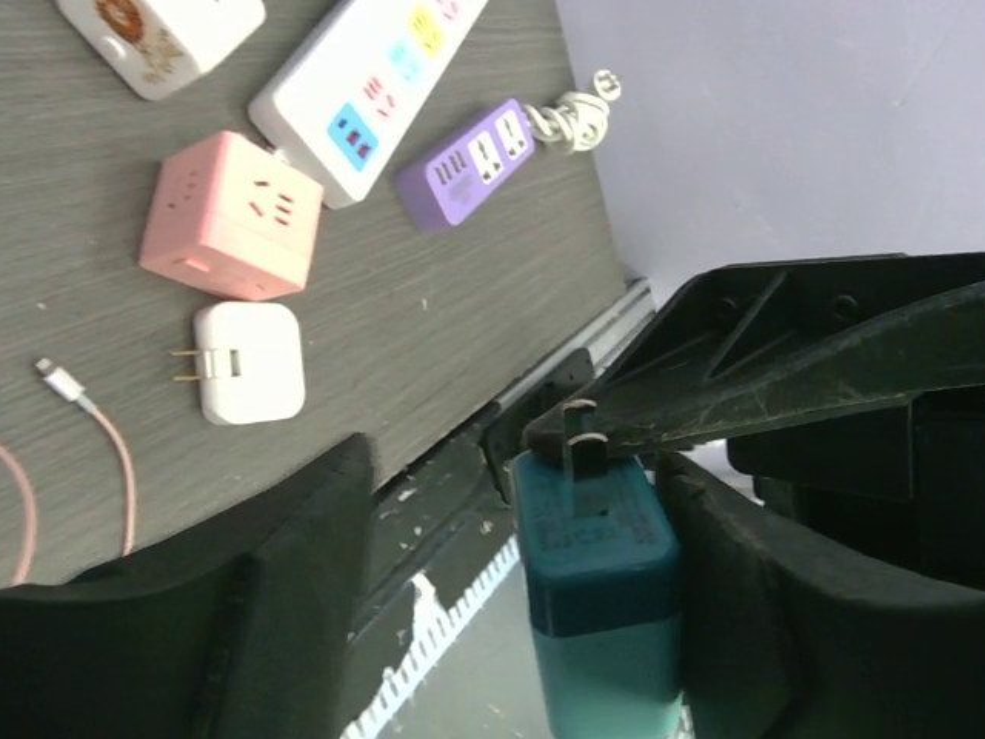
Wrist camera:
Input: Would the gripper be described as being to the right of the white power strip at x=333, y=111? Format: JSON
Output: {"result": true}
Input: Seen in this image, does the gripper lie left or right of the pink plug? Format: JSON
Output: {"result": "right"}
